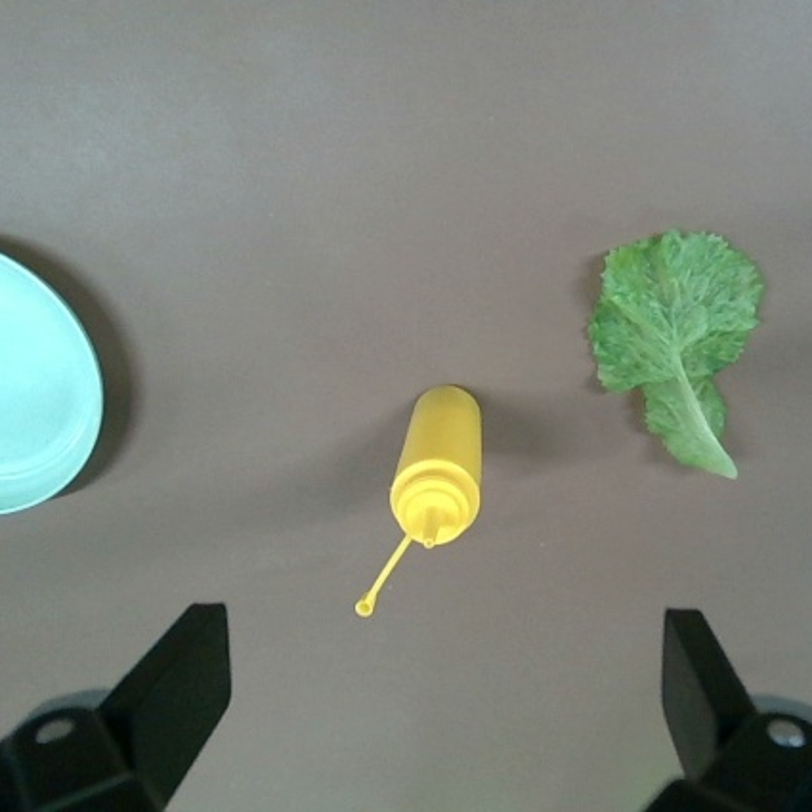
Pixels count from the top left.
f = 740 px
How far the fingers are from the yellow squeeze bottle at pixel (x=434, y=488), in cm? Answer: ~22.0 cm.
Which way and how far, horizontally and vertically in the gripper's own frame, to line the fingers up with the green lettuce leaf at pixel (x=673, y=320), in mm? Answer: 127 mm right, then 46 mm up.
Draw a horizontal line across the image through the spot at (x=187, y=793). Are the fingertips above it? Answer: Yes.
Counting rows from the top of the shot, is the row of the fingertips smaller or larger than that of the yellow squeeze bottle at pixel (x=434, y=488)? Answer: Larger.
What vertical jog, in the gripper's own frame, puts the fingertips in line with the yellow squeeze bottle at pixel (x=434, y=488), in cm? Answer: 3.3 cm down.
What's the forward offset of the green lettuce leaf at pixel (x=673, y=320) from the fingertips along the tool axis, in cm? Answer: ~32.8 cm.
